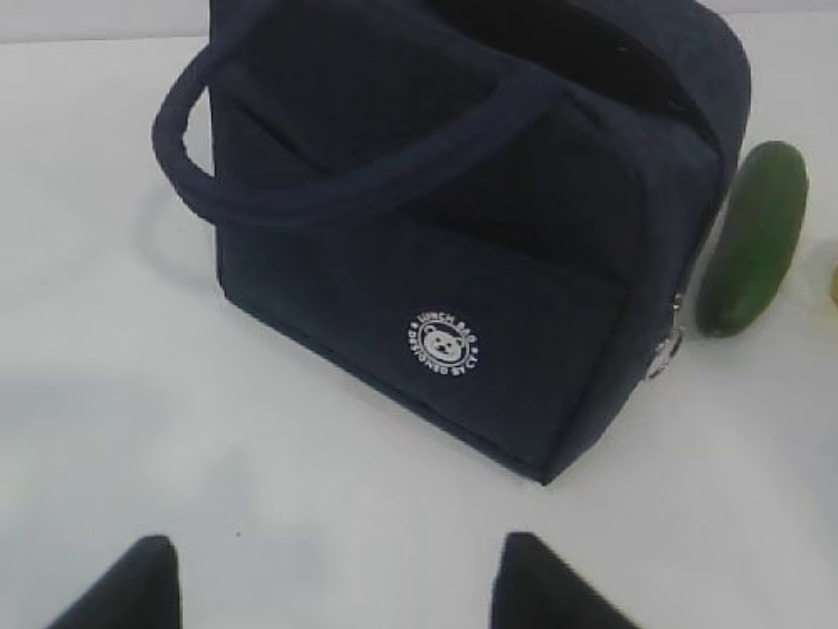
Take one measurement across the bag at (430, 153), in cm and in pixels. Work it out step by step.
True size ≈ 20.4 cm
Endpoints: (206, 48), (688, 275)
Apparent size = √((688 − 206)² + (275 − 48)²) = 533 px
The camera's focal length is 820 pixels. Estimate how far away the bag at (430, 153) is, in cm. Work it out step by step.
Depth = focal length × true size ÷ apparent size = 820 × 20.4 ÷ 533 = 31.4 cm
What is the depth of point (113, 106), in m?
0.58
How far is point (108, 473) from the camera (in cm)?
39.8
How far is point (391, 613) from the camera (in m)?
0.35
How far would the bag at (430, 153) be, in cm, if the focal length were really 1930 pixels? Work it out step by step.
Depth = focal length × true size ÷ apparent size = 1930 × 20.4 ÷ 533 = 73.9 cm
